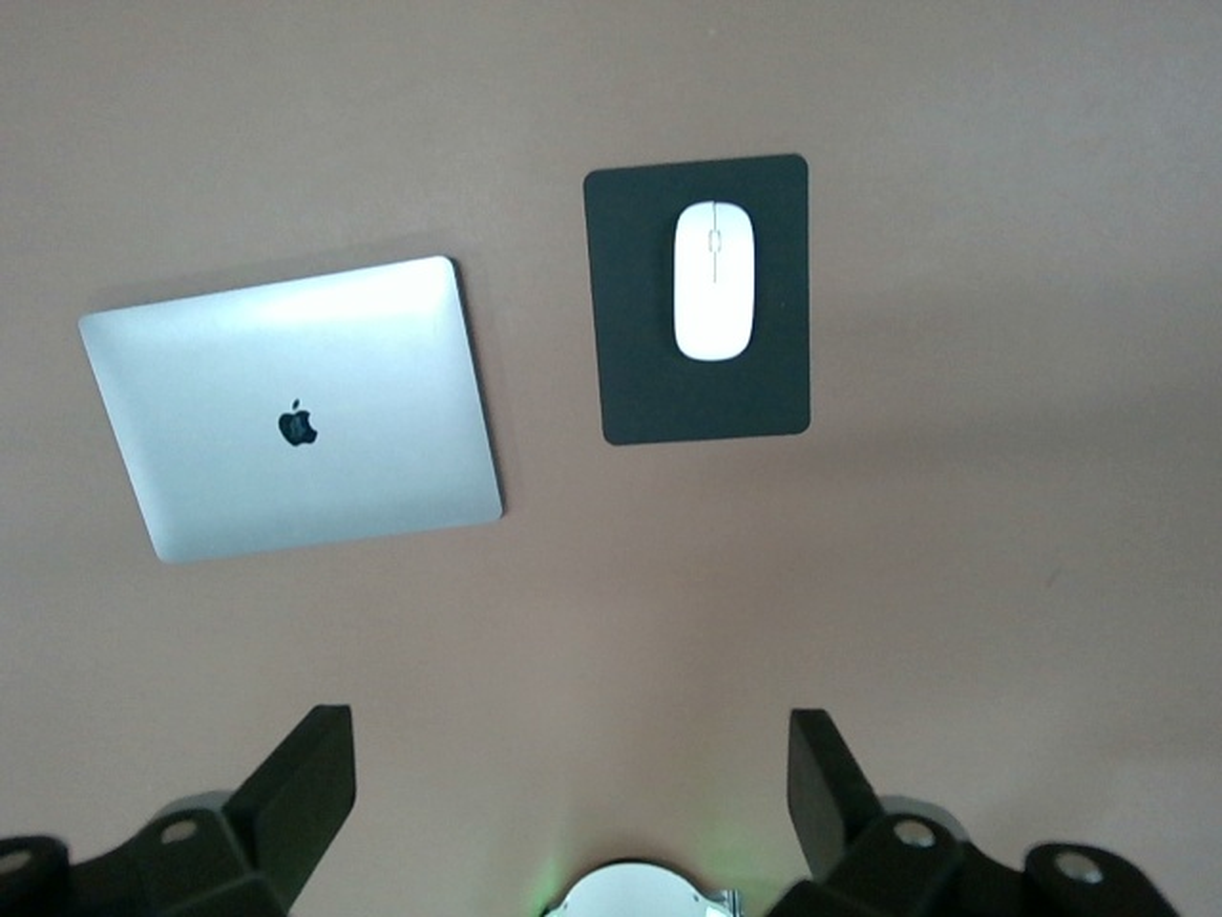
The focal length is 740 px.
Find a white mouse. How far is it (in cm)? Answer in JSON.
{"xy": [715, 281], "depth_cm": 53.6}
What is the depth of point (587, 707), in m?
0.67
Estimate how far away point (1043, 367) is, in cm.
57.2
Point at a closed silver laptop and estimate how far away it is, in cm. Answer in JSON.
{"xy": [296, 405], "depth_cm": 59.1}
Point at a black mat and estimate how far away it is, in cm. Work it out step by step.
Location: (642, 394)
Edges: (695, 164), (712, 438)
Span in pixels = √((712 − 695)² + (438 − 164)²) = 275 px
Real span ≈ 20.7 cm
Distance = focal length × real span ÷ span in pixels = 740 × 20.7 ÷ 275 = 55.7 cm
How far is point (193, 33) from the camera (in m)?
0.53
